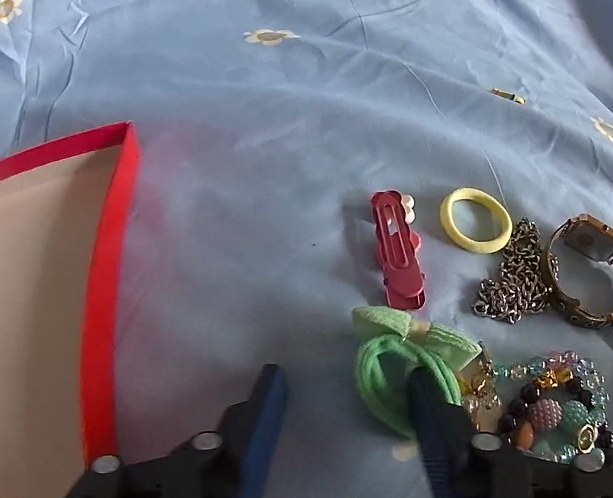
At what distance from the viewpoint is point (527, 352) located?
0.12m

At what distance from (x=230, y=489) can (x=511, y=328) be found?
127 millimetres

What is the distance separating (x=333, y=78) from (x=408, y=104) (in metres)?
0.06

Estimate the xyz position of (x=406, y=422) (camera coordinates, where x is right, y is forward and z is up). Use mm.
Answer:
(32, 102, -57)

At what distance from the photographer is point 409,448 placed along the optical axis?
4.05 inches

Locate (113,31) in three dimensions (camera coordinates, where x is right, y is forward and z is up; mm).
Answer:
(-206, 274, 230)

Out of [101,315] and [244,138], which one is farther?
[244,138]

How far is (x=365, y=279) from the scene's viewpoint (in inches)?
5.63

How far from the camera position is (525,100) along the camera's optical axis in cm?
24.1

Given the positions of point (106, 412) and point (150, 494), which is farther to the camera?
point (106, 412)

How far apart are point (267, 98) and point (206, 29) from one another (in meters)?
0.16

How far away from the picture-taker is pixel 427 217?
6.35 inches

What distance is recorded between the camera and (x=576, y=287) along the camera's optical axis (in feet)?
0.45

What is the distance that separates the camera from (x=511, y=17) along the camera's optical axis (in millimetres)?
318

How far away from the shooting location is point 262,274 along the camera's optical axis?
0.15 meters

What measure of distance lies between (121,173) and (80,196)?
0.04 meters

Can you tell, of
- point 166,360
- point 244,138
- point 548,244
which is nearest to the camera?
point 166,360

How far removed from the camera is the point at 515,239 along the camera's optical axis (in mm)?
154

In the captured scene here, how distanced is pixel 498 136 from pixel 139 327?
0.747ft

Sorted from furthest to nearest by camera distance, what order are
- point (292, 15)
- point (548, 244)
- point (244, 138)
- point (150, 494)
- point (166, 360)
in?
point (292, 15), point (244, 138), point (548, 244), point (166, 360), point (150, 494)

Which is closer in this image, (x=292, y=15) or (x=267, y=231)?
(x=267, y=231)

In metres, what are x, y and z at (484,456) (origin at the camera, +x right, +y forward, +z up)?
(0.039, 0.061, -0.046)

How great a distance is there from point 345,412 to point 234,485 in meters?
0.06
